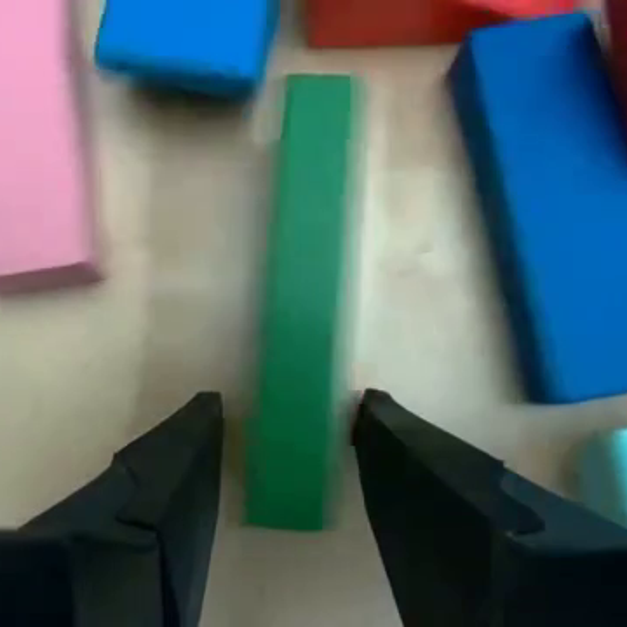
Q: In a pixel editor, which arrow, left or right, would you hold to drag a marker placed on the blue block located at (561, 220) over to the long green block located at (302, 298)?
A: left
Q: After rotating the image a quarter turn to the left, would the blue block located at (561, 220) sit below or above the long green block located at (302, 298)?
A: above
